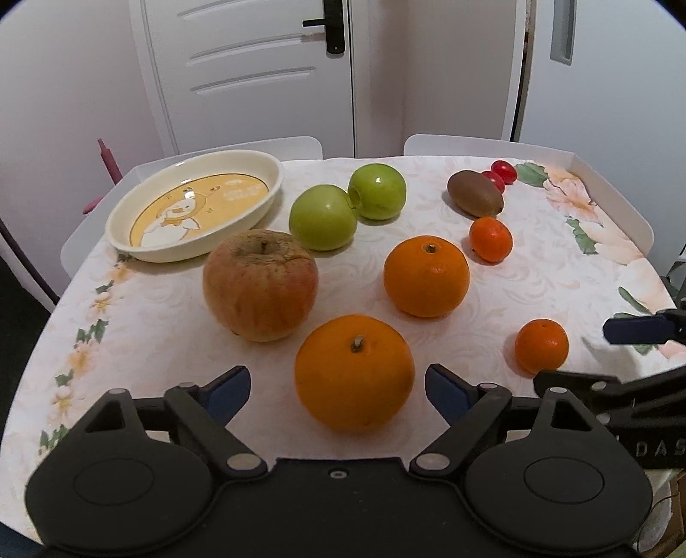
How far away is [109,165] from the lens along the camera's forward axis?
0.436 meters

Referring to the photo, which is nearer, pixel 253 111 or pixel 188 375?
pixel 188 375

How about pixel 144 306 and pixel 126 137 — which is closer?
pixel 144 306

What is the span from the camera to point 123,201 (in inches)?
11.74

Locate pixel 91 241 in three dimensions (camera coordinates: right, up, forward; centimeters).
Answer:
(-28.3, 6.4, 28.2)

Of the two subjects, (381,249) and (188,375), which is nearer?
(188,375)

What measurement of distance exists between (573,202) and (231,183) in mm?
439

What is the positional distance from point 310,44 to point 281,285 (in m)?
1.159

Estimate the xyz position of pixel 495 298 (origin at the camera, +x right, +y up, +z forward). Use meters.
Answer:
(0.119, -0.001, 0.222)

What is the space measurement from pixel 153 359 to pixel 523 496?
227 millimetres

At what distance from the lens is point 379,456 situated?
6.08 inches

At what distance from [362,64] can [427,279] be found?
113.4cm

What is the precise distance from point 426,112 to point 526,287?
0.802m

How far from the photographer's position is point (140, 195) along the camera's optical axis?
12.63 inches

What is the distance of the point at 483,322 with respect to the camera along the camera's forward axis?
8.21 inches

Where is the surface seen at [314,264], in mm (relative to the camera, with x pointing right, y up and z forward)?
(-15, 19, 191)

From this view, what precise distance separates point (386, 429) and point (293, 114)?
1241 millimetres

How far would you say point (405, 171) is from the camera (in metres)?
0.366

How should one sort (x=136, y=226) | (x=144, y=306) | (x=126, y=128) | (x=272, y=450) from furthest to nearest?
(x=126, y=128)
(x=136, y=226)
(x=144, y=306)
(x=272, y=450)

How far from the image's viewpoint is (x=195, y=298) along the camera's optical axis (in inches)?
9.33

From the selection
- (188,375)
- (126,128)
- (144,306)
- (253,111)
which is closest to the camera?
(188,375)

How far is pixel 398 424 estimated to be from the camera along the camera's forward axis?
16.6cm

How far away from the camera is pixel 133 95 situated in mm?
850
